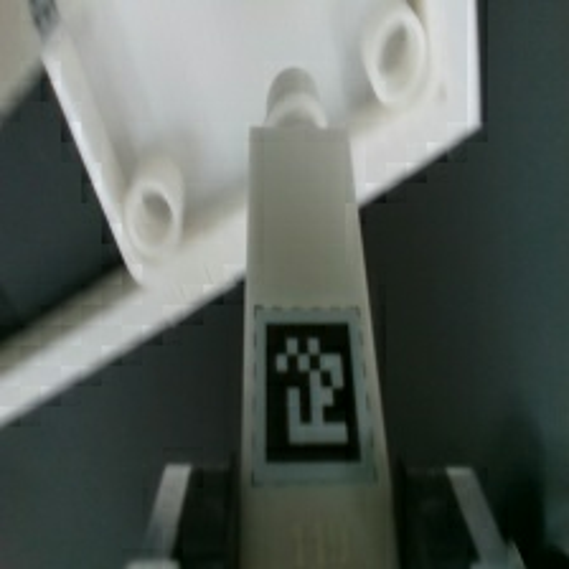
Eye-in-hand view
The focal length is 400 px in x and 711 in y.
The distance between the lens and the point at (483, 435) is 403 millimetres.
The distance between the camera and the point at (67, 425) comes out to 348 millimetres.
Going straight from the point at (499, 52) to the point at (483, 435) covers 222 millimetres.
The photo places the point at (499, 52) at a depth of 277 millimetres.
